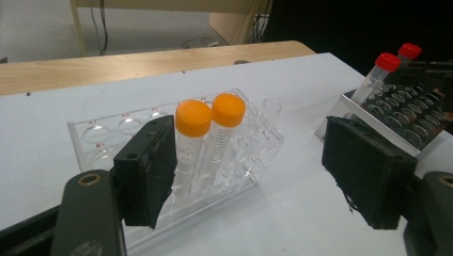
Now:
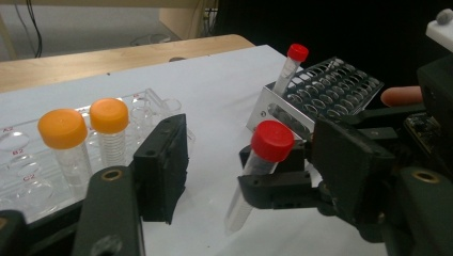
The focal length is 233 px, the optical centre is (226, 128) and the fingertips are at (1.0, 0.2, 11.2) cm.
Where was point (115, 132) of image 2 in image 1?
[231, 126]
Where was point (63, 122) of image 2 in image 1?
[198, 111]
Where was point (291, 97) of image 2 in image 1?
[371, 108]
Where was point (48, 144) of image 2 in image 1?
[182, 131]
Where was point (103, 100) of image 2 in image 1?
[222, 95]
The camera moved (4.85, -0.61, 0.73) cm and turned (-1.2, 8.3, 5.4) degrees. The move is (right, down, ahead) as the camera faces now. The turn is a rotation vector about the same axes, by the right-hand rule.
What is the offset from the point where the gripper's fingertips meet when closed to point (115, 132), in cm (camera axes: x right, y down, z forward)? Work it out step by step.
Match in image 1: (231, 126)
Lens distortion: small
Corrected for the turn = (231, 126) rotated by (1.2, -8.3, -5.4) degrees = (197, 122)
Parallax in x = 197 - 115 = 82 px
Pixels from centre = 197 - 226 = -29 px
Depth = (focal length × move right - pixels from centre × move ahead) / parallax = (233 × 4.85 - (-29) × 0.73) / 82 = (1130.05 - (-21.17)) / 82 = 1151.22 / 82 = 14.0 cm
Right of the camera = (x - centre x) × depth / focal length = (115 - 226) × 14.0 / 233 = -6.7 cm
Down from the camera = (y - centre y) × depth / focal length = (132 - 128) × 14.0 / 233 = 0.2 cm
From the fingertips = (right, down, depth) - fingertips = (-6.7, 0.2, 14.0) - (1.0, 0.2, 11.2) = (-7.7, 0.0, 2.8) cm
Between the fingers? no
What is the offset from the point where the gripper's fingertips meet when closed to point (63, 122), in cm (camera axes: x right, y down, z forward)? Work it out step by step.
Match in image 1: (198, 111)
Lens distortion: small
Corrected for the turn = (198, 111) rotated by (1.2, -8.3, -5.4) degrees = (161, 110)
Parallax in x = 161 - 63 = 98 px
Pixels from centre = 161 - 226 = -65 px
Depth = (focal length × move right - pixels from centre × move ahead) / parallax = (233 × 4.85 - (-65) × 0.73) / 98 = (1130.05 - (-47.45)) / 98 = 1177.5 / 98 = 12.0 cm
Right of the camera = (x - centre x) × depth / focal length = (63 - 226) × 12.0 / 233 = -8.4 cm
Down from the camera = (y - centre y) × depth / focal length = (122 - 128) × 12.0 / 233 = -0.3 cm
From the fingertips = (right, down, depth) - fingertips = (-8.4, -0.3, 12.0) - (1.0, 0.2, 11.2) = (-9.4, -0.5, 0.8) cm
Between the fingers? no
